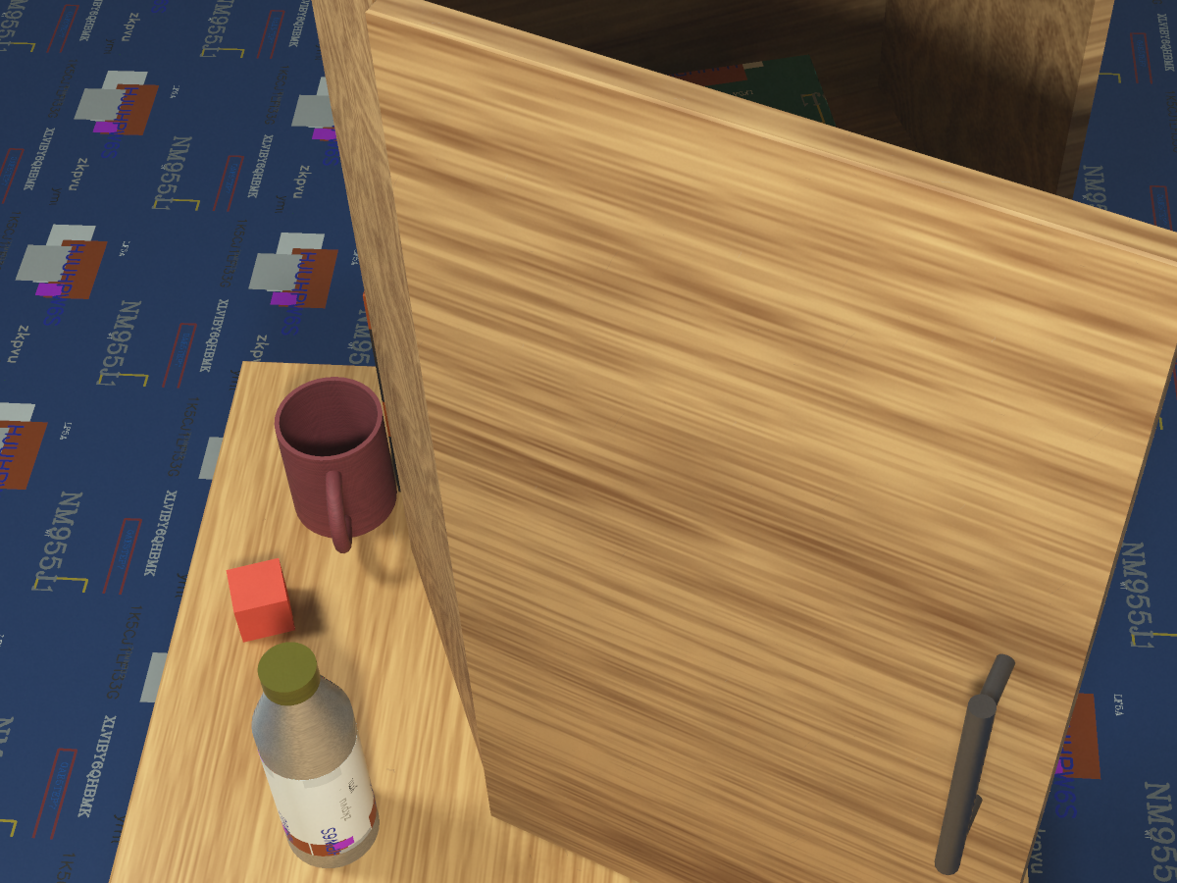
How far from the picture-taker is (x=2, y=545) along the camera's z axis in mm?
2150

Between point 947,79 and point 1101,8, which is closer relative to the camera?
point 1101,8

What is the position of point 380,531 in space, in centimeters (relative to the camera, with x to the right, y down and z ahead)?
(-13.3, 5.7, 126.8)

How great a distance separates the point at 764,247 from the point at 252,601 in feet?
1.987

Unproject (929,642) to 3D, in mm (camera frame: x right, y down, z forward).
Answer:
(137, 81, 802)

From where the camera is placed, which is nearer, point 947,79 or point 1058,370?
point 1058,370

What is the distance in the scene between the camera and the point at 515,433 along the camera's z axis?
0.834 meters

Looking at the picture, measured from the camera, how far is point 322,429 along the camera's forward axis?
1.276 meters

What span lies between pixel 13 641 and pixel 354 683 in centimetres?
98.9

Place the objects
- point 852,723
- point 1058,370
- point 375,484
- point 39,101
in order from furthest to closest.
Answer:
point 39,101
point 375,484
point 852,723
point 1058,370

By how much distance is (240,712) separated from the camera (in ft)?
3.896

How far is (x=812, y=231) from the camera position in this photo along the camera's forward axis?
0.660m

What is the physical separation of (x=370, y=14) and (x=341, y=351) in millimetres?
1637

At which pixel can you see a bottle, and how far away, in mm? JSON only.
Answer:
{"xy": [313, 759], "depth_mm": 1030}

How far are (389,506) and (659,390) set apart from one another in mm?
534

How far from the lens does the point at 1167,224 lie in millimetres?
2387

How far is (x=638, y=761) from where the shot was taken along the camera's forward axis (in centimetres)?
100.0

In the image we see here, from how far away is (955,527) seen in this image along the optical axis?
0.739m
